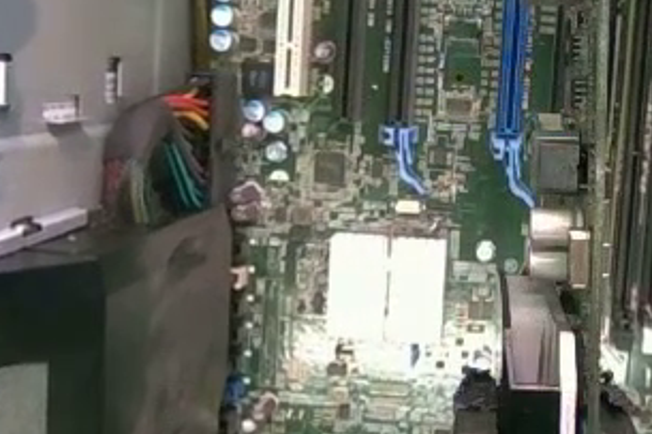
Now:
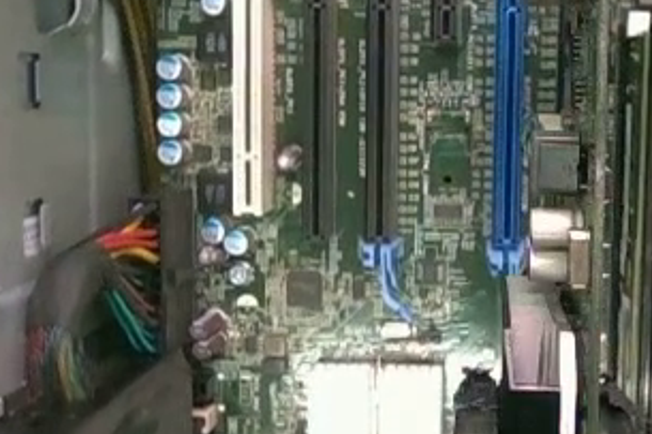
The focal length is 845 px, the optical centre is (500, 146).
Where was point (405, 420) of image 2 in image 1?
[412, 286]
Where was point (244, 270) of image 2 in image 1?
[278, 148]
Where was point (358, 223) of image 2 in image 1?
[380, 111]
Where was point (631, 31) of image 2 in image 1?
out of view
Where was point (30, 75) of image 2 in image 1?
out of view
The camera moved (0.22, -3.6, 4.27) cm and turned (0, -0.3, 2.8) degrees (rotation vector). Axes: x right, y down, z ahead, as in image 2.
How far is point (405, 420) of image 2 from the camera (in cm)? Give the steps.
Same point in image 1: (412, 286)
Lens distortion: small
With the camera's turn undone = (412, 286) rotated by (0, 0.3, -2.8) degrees = (423, 290)
Shift in y = 290 - 420 = -130 px
Pixels from centre = 290 - 146 = 144 px
Depth = (focal length · move down - pixels from centre · move ahead) / shift = (845 · (-3.6) - 144 · 4.27) / (-130) = (-3042 - 614.88) / (-130) = -3656.88 / (-130) = 28.1 cm
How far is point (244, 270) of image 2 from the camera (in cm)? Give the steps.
Same point in image 1: (278, 148)
Lens distortion: small
With the camera's turn undone = (278, 148) rotated by (0, 0.3, -2.8) degrees = (283, 159)
Shift in y = 159 - 270 = -111 px
Pixels from centre = 159 - 146 = 13 px
Depth = (focal length · move down - pixels from centre · move ahead) / shift = (845 · (-3.6) - 13 · 4.27) / (-111) = (-3042 - 55.51) / (-111) = -3097.51 / (-111) = 27.9 cm
